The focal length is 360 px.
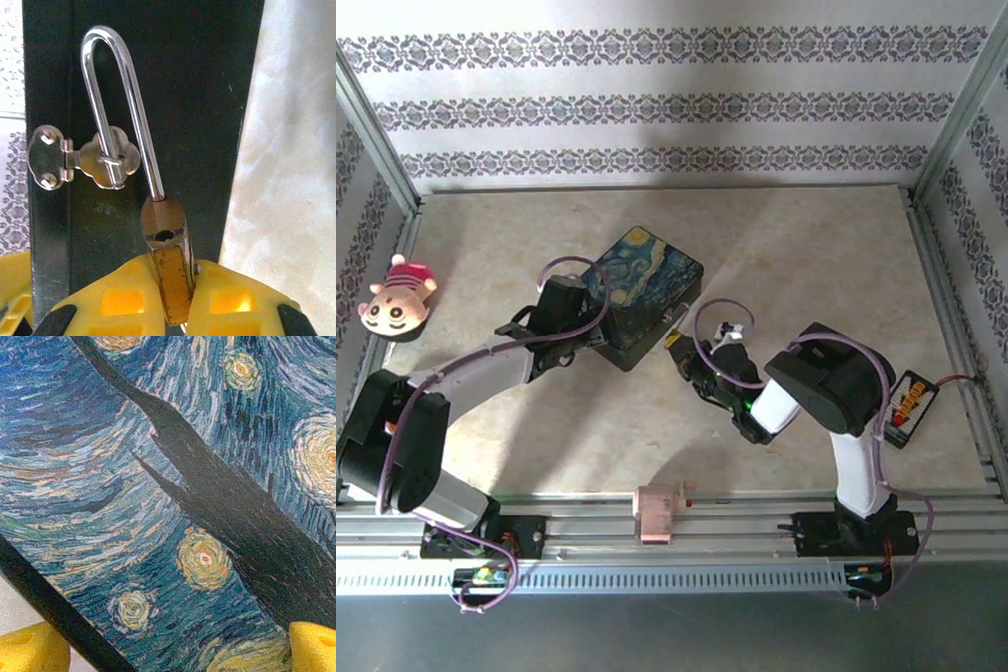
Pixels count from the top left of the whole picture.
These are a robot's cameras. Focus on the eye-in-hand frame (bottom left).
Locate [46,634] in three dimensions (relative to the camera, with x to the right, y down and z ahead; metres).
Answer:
(-0.028, 0.030, 0.082)

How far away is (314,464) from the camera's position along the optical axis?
102mm

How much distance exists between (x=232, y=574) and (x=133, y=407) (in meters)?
0.05

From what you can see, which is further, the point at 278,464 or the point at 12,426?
the point at 278,464

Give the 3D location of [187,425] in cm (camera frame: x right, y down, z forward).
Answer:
(0.5, -2.0, 9.1)

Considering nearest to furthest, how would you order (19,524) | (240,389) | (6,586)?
(19,524) < (240,389) < (6,586)

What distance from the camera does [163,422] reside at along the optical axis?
8.8cm

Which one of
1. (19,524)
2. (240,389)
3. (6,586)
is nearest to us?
(19,524)

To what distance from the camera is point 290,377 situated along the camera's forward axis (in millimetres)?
104

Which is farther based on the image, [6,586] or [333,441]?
[6,586]

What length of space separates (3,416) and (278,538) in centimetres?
7.2

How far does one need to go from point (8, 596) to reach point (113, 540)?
0.09m

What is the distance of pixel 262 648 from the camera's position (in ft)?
0.29

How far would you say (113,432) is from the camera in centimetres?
8.4

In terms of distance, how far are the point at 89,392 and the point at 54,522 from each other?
31mm

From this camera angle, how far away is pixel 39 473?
0.252 ft

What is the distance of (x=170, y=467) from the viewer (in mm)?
87

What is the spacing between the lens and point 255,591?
0.296 feet

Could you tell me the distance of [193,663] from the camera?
8.3 centimetres

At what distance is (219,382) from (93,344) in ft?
0.11

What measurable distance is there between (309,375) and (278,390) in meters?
0.01

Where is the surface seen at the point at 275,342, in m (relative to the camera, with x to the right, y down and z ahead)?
(0.031, -0.047, 0.104)
